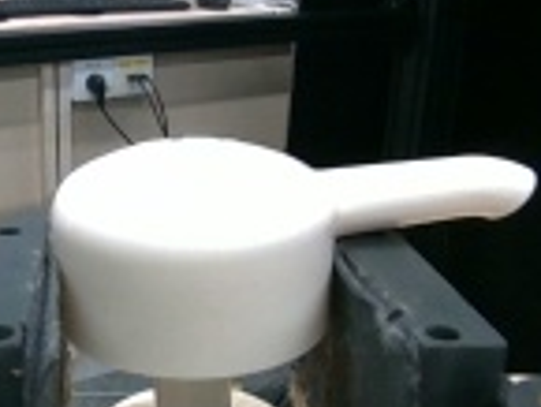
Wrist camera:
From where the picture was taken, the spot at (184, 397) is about 0.09m away.
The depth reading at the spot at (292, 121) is 1.39m.
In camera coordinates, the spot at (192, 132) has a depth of 1.72m.
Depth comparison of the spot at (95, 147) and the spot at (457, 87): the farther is the spot at (95, 147).
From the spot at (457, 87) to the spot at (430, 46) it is 0.09m.
